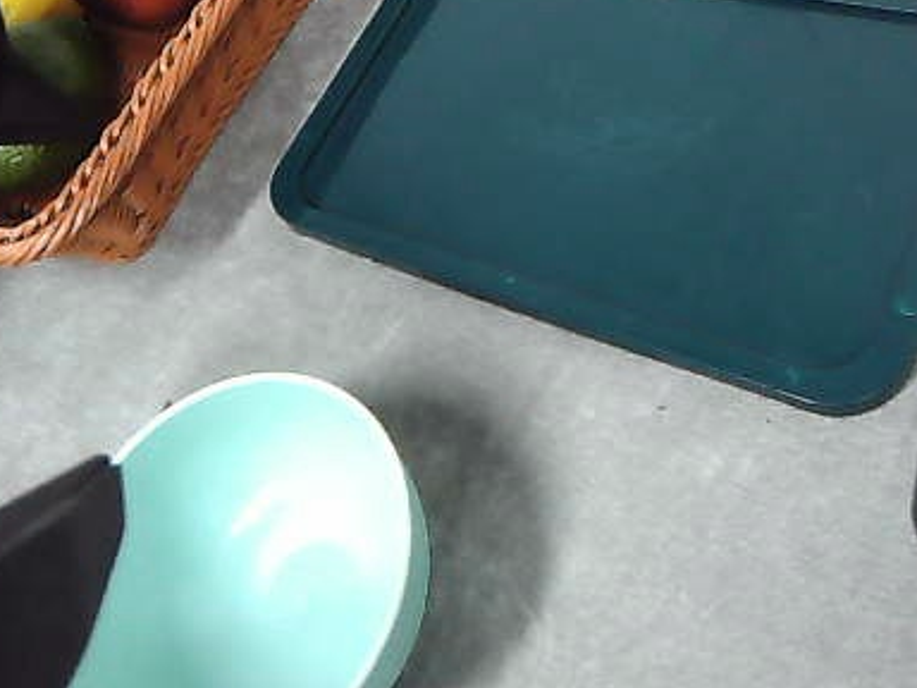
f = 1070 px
To get the smooth teal bowl near column 263, row 607 over to the dark green tray near column 715, row 170, would it have to go right or left in the image?
Answer: right
Which direction in the image, down or up, should the smooth teal bowl near column 263, row 607 be moved toward the dark green tray near column 715, row 170?
Answer: up
